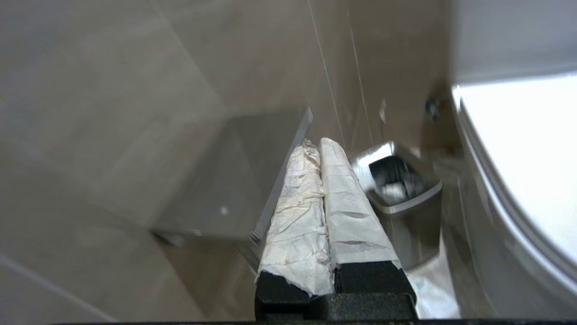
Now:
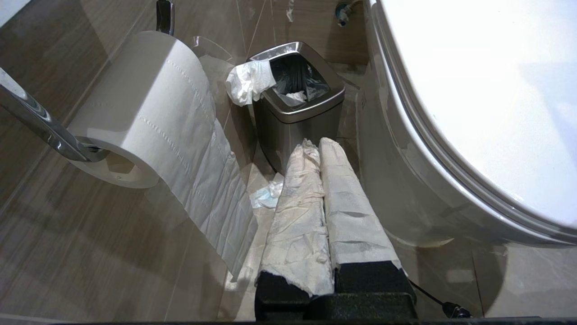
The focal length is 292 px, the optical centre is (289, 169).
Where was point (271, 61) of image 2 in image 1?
[370, 165]
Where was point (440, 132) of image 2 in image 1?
[544, 234]
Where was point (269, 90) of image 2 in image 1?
[371, 191]
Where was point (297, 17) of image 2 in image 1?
[389, 117]
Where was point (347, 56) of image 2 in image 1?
[444, 142]
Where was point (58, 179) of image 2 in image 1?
[240, 281]
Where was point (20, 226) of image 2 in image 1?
[224, 313]
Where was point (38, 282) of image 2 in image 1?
out of view
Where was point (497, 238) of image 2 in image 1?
out of view
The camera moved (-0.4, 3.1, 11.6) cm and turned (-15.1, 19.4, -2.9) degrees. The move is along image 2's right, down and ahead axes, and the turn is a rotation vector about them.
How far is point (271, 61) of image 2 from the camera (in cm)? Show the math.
In image 1: (370, 165)
Lens distortion: small
Corrected for the turn = (370, 165) rotated by (15.1, -19.4, 2.9) degrees = (272, 88)
Parallax in y = 88 - 61 = 27 px
Pixels from centre = 88 - 169 = -81 px
Depth = (focal length × move down - pixels from centre × move ahead) / parallax = (292 × 3.1 - (-81) × 11.6) / 27 = (905.2 - (-939.6)) / 27 = 1844.8 / 27 = 68.3 cm
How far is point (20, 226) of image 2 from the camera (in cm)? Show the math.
In image 1: (224, 313)
Lens distortion: small
Corrected for the turn = (224, 313) rotated by (15.1, -19.4, 2.9) degrees = (113, 233)
Parallax in x = 113 - 20 = 93 px
Pixels from centre = 113 - 289 = -176 px
Depth = (focal length × move right - pixels from centre × move ahead) / parallax = (292 × (-0.4) - (-176) × 11.6) / 93 = (-116.8 - (-2041.6)) / 93 = 1924.8 / 93 = 20.7 cm
